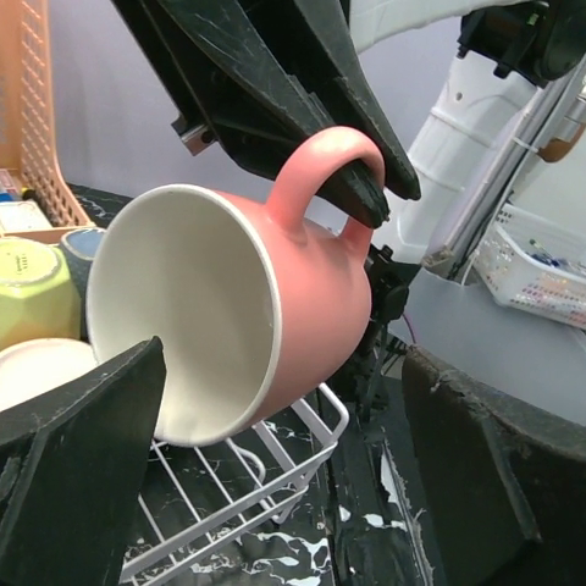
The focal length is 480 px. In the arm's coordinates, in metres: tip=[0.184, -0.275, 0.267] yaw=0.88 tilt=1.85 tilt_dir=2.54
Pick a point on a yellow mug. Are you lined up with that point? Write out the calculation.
Yellow mug: at (7, 288)
Where the gripper would land, going straight down: (280, 356)
Error right in the image ≈ -0.137 m
Error up in the image ≈ 0.117 m
Image right, in the arm's axes = (cos(yaw), sin(yaw)) = (cos(0.88), sin(0.88)) = (0.637, 0.771)
Image up, in the arm's axes = (-sin(yaw), cos(yaw)) = (-0.771, 0.637)
Move = error right * image right + error up * image up = -0.137 * (0.637, 0.771) + 0.117 * (-0.771, 0.637) = (-0.177, -0.031) m
Goal = tip + move = (0.184, -0.275) + (-0.177, -0.031) = (0.007, -0.306) m
Distance to move = sqrt((-0.177)^2 + (-0.031)^2) = 0.180 m
Lined up (within 0.02 m)? 0.180 >= 0.02, so no
